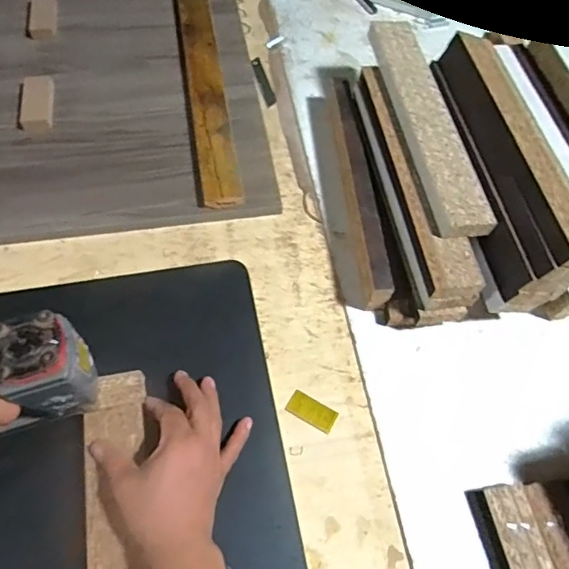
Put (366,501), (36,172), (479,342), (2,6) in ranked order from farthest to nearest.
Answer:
(2,6), (36,172), (479,342), (366,501)

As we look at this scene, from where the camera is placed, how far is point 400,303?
531 millimetres

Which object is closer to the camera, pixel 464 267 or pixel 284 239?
pixel 464 267

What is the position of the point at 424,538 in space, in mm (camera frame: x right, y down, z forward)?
(123, 224, 440)

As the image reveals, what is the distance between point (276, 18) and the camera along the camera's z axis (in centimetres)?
79.1

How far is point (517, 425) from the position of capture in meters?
0.492

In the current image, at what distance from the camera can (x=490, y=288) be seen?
504 mm

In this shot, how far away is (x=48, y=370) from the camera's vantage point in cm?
32.0

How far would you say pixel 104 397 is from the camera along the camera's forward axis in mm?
450

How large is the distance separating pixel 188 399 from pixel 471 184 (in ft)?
1.151

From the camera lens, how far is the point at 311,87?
0.707m

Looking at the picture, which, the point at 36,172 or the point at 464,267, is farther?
the point at 36,172

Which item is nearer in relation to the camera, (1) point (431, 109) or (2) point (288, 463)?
(2) point (288, 463)

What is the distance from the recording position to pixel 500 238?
0.502m

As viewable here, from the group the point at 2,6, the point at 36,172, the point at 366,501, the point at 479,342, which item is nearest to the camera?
the point at 366,501

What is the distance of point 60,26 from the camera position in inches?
28.31

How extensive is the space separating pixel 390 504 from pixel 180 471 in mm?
199

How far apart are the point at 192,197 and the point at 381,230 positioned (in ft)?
0.739

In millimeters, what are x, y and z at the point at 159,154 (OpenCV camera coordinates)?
(-155, -162, 621)

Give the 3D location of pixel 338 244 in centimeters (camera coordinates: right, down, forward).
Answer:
(6.3, -4.6, 58.2)

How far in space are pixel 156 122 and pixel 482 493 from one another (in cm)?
56.1

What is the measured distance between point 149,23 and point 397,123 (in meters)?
0.424

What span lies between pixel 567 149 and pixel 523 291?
179 millimetres
